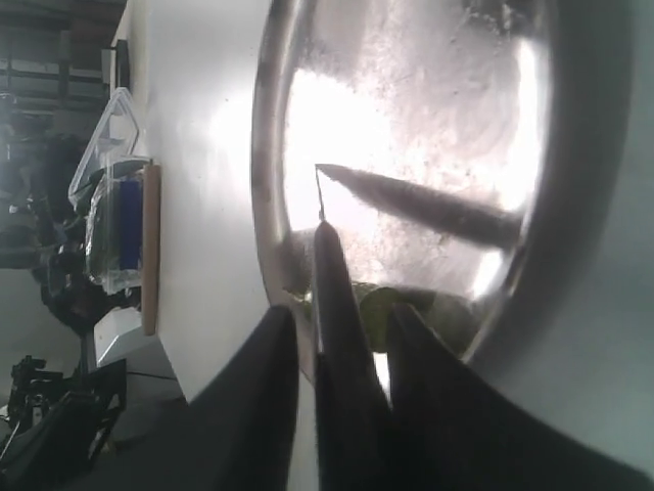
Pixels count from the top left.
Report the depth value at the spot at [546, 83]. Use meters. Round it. Depth: 0.16 meters.
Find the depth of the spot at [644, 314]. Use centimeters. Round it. Roughly 13 centimeters.
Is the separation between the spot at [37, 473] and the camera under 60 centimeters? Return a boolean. True
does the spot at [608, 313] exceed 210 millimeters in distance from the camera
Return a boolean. False
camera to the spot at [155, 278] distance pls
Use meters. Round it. The spot at [155, 278] sits about 0.79 meters away.
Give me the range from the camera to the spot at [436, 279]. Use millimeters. I'd say 194 millimeters.
